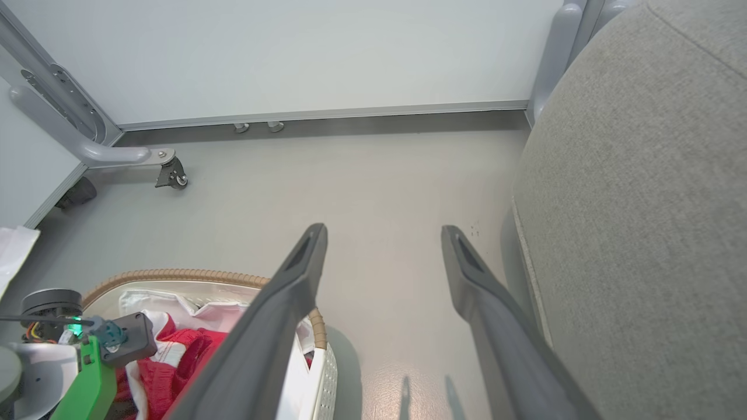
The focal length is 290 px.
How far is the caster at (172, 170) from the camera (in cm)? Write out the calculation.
Physical size ≈ 6.0 cm
Edge pixels: (171, 186), (173, 158)
Apparent size = sqrt((173 - 171)^2 + (186 - 158)^2) = 28 px
Distance from the camera = focal length * physical size / apparent size = 290 * 6.0 / 28 = 62.1 cm
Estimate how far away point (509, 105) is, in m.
0.550
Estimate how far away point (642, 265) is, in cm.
14.9
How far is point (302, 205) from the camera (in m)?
0.546
